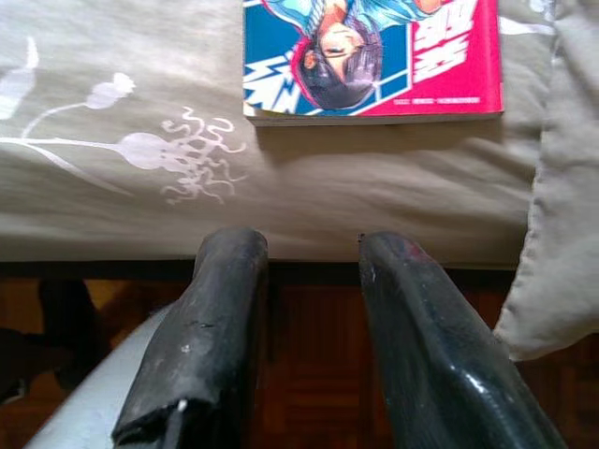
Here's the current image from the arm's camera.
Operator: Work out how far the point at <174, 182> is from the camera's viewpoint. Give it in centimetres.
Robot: Approximately 23.3 cm.
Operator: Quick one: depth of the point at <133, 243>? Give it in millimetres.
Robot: Approximately 264 mm.
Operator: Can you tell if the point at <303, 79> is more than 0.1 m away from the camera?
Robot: Yes.
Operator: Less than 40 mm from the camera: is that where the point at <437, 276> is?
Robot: No.
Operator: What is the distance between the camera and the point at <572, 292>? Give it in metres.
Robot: Approximately 0.195 m.
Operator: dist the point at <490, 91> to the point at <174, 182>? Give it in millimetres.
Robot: Approximately 196 mm.
